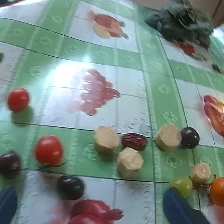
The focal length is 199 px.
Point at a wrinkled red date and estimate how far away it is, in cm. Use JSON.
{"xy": [134, 141], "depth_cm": 21.9}
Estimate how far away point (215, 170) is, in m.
0.230
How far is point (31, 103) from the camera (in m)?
0.253
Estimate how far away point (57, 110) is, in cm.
25.1
